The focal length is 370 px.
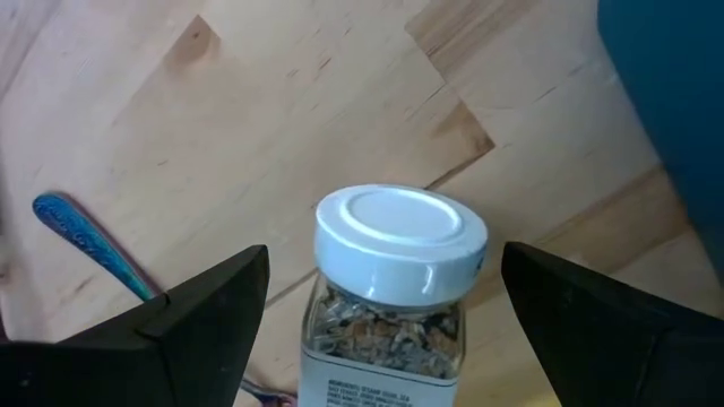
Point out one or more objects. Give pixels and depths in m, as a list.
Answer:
- spice jar (389, 287): 0.084 m

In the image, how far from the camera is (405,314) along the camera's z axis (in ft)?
0.285

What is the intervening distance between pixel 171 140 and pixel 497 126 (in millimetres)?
107

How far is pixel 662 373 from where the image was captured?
62mm

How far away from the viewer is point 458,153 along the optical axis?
0.111 meters

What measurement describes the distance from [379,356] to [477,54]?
8.3 centimetres

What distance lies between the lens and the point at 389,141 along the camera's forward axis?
4.48 inches

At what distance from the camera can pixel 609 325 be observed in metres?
0.073

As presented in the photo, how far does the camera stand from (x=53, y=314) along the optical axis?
0.556ft

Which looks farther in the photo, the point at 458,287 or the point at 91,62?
the point at 91,62

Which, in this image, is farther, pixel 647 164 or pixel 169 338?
pixel 647 164

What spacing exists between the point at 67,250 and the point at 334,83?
135 millimetres

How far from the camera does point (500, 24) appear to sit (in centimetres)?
9.7

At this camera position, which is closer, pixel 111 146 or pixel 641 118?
pixel 641 118

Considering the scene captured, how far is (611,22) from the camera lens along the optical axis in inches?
3.53

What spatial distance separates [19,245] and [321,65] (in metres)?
0.155

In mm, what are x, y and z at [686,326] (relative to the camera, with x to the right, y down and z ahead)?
(56, 21, 62)

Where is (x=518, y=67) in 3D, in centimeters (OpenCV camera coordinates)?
(4.3, -3.7, 10.0)
